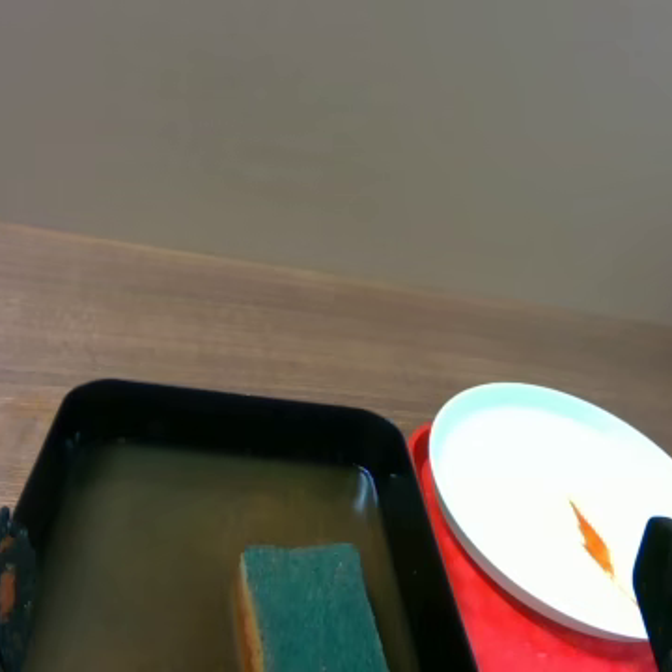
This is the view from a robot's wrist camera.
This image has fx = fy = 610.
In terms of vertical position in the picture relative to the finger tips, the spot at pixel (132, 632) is further down.
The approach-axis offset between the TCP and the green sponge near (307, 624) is 97 mm.
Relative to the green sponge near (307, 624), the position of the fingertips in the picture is higher.
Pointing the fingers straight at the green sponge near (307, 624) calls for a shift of 11 mm to the left and 138 mm down.
